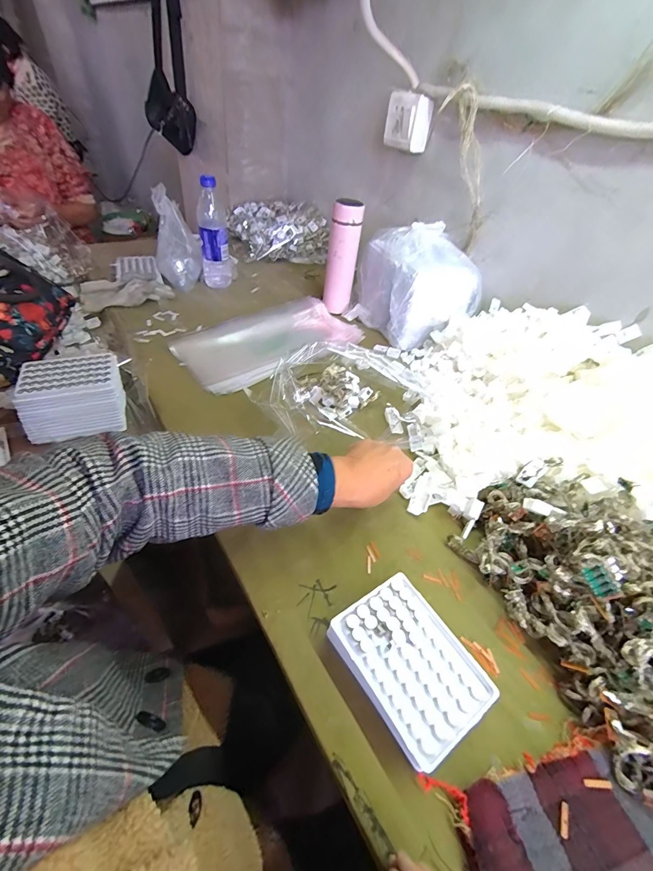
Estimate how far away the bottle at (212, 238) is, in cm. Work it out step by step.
Edges: (207, 175), (219, 288)
Real size ≈ 25.8 cm
Size in the image = √((219 - 207)² + (288 - 175)²) = 114 px
Focal length ≈ 360 px
Depth = focal length × real size / size in the image = 360 × 25.8 / 114 = 81.5 cm
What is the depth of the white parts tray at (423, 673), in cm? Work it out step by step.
Edges: (363, 596), (463, 738)
Real size ≈ 16.2 cm
Size in the image = √((463 - 363)² + (738 - 596)²) = 174 px
Depth = focal length × real size / size in the image = 360 × 16.2 / 174 = 33.5 cm
